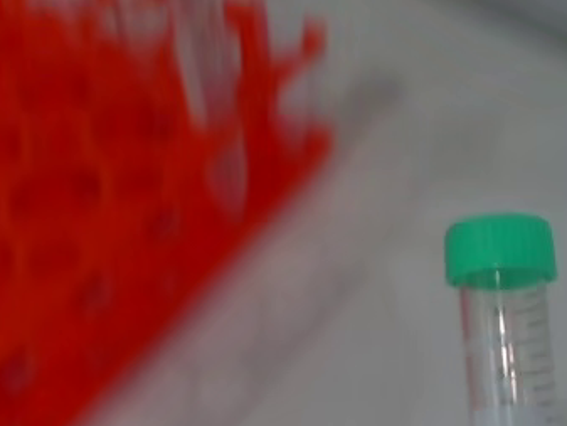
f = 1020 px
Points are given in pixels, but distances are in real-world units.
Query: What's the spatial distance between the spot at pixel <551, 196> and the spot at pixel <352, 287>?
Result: 8 cm.
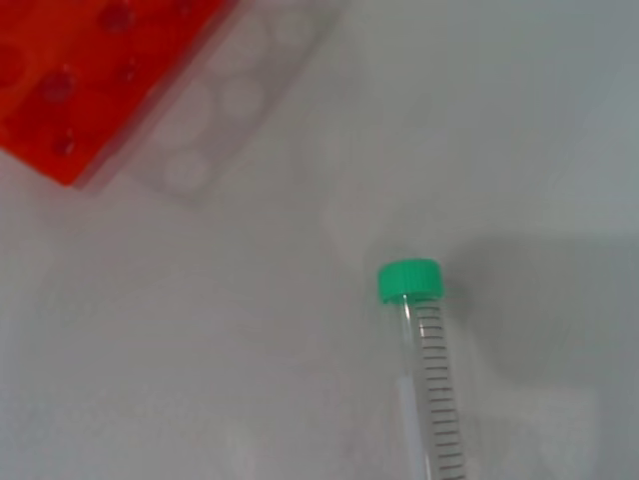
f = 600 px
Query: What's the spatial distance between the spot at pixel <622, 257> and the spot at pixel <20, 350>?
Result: 21 cm.
